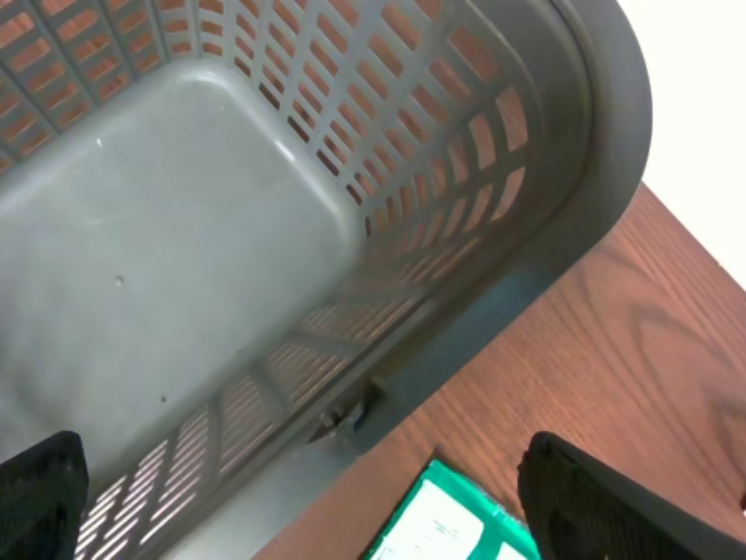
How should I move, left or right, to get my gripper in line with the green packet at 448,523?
right
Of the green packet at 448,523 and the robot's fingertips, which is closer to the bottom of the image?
the green packet at 448,523
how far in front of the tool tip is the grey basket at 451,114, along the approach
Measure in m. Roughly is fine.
0.24
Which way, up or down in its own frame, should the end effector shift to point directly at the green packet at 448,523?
down
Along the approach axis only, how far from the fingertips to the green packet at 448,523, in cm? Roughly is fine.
21
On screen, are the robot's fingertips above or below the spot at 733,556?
above
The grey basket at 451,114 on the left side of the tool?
no
